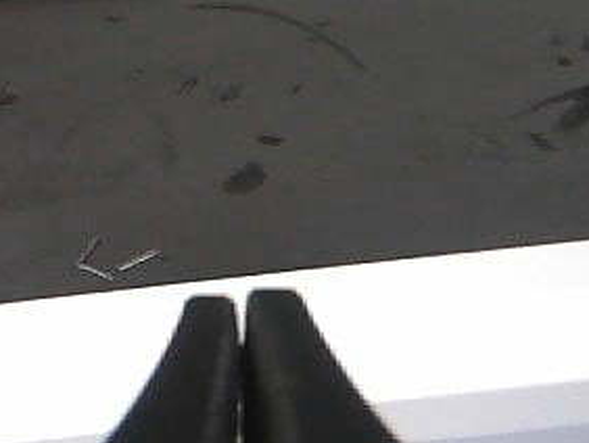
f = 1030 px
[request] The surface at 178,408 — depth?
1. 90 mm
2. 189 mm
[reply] 1
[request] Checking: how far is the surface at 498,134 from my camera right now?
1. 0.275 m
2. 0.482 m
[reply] 2
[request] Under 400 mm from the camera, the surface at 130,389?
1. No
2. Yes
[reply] 2
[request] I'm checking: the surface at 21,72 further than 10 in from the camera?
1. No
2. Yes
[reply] 2
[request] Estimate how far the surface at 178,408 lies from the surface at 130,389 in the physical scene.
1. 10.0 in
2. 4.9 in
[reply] 1
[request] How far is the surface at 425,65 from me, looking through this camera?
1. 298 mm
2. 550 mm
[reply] 2
